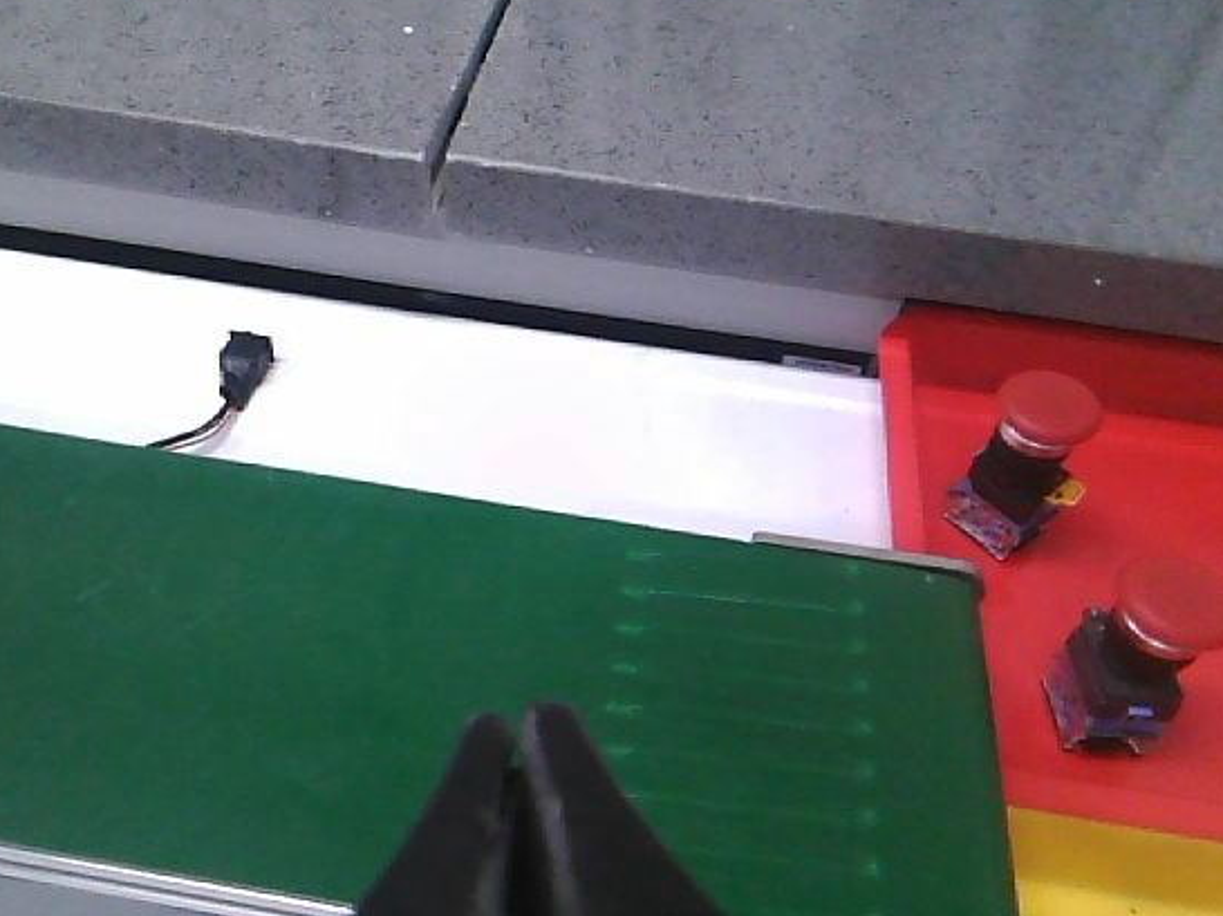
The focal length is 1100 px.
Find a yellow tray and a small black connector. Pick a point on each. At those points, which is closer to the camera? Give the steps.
Yellow tray: pixel (1116, 901), depth ≈ 37.2 cm
Small black connector: pixel (245, 359), depth ≈ 51.9 cm
Comparison: 37.2 < 51.9
Answer: yellow tray
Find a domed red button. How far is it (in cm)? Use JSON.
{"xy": [1051, 408], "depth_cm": 41.7}
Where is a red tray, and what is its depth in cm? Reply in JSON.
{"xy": [1156, 466], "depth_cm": 50.6}
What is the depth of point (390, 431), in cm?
50.8
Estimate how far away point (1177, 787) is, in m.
0.40
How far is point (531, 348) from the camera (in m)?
0.55
